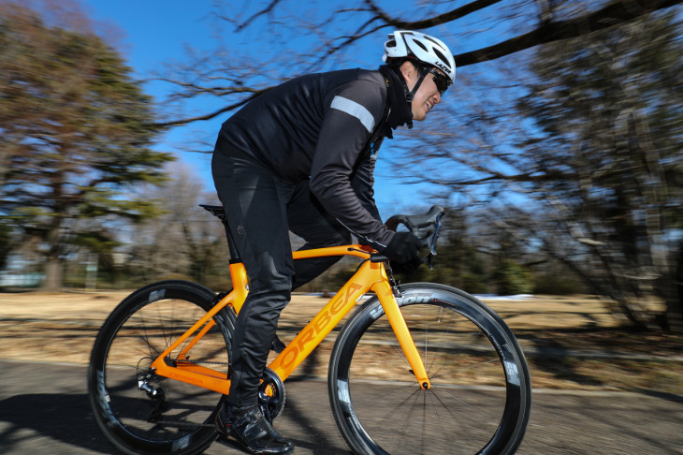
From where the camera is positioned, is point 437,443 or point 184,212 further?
point 184,212

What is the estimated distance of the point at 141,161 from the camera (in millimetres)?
19156

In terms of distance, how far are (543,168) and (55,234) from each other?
64.4ft

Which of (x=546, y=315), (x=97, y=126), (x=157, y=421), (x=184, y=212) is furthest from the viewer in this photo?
(x=184, y=212)

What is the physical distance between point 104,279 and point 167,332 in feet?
72.7

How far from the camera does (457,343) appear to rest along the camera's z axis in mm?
2555

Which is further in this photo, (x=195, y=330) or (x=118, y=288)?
(x=118, y=288)

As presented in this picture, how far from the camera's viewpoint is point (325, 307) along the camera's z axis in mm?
2529

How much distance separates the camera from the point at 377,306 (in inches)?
94.6

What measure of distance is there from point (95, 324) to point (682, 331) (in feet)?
26.6

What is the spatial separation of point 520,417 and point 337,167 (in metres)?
1.38

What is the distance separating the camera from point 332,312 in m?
2.46

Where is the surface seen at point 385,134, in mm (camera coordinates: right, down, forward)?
(232, -485, 2514)

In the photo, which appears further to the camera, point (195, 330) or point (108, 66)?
point (108, 66)

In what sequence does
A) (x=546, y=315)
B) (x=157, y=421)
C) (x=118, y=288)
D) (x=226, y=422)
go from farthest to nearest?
1. (x=118, y=288)
2. (x=546, y=315)
3. (x=157, y=421)
4. (x=226, y=422)

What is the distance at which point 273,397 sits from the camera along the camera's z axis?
2438 millimetres

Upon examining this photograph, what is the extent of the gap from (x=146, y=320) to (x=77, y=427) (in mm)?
807

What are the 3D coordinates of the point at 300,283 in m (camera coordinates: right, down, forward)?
(-0.24, 0.33, 2.84)

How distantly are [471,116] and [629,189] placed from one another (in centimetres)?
206

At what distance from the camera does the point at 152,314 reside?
2.83 m

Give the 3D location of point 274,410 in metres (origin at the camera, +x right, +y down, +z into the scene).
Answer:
(-0.34, 0.92, 2.44)

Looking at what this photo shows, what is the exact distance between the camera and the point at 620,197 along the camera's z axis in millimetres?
5805

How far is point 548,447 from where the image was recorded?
2625mm
